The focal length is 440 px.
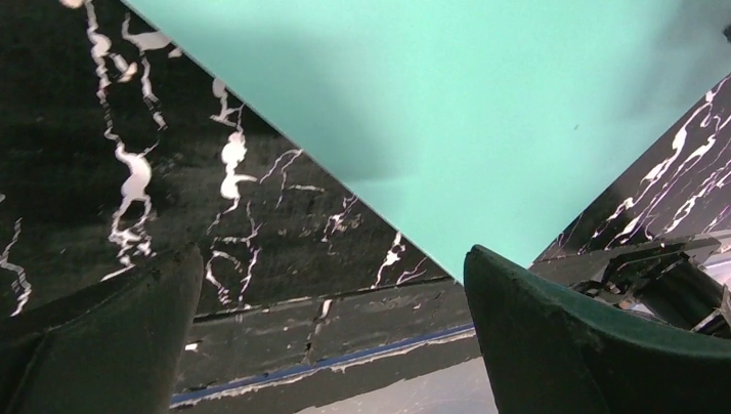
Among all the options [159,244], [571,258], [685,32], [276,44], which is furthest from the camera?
[571,258]

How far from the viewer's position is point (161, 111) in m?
0.134

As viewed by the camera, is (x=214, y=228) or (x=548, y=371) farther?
(x=214, y=228)

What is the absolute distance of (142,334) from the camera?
0.335ft

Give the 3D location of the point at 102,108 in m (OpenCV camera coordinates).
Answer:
(-0.078, -0.029, 0.125)

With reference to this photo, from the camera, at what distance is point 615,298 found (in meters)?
0.436

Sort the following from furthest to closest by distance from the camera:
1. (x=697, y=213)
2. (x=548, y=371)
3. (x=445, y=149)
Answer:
1. (x=697, y=213)
2. (x=445, y=149)
3. (x=548, y=371)

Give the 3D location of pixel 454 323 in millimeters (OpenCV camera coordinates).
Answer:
(66, 87, 340)

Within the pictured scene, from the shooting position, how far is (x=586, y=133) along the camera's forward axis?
9.71 inches

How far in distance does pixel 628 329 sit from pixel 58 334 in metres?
0.097

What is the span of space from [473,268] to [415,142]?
2.62 inches

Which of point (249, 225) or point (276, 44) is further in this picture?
point (249, 225)

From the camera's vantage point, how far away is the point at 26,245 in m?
0.141

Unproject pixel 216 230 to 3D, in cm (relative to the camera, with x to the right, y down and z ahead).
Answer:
(-6.0, 0.9, 17.5)

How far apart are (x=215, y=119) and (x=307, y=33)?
41 millimetres

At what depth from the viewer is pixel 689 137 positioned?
0.319 metres

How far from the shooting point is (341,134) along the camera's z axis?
16.8 centimetres

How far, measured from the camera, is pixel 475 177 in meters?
0.224

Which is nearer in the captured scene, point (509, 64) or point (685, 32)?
point (509, 64)

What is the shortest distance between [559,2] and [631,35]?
58 mm

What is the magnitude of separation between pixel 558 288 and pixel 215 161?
0.115 m

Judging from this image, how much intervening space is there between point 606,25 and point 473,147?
77 mm

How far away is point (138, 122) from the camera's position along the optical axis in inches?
5.23
